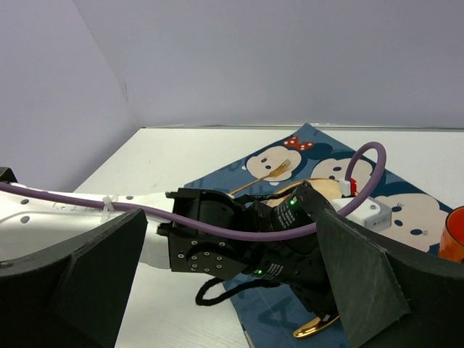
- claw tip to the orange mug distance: 38 centimetres
